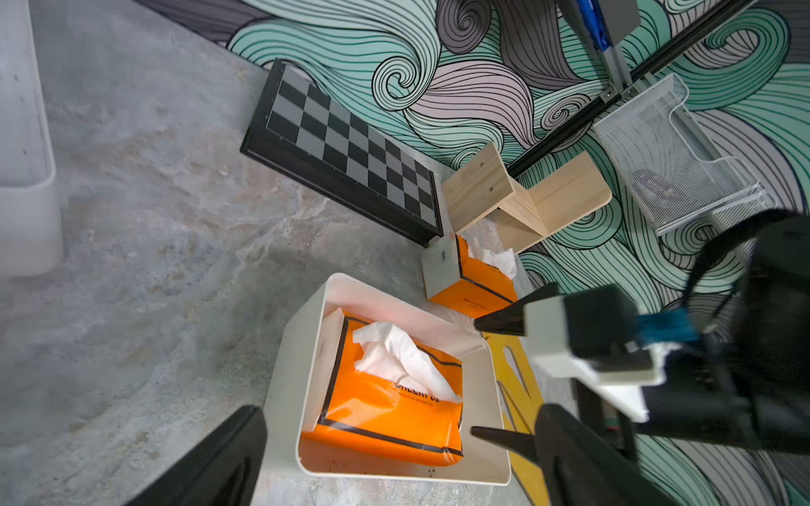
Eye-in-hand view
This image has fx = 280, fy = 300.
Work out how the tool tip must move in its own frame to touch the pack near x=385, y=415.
left by 1.2 centimetres, down by 12.5 centimetres and forward by 9.1 centimetres
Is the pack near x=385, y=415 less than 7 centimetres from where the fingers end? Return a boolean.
false
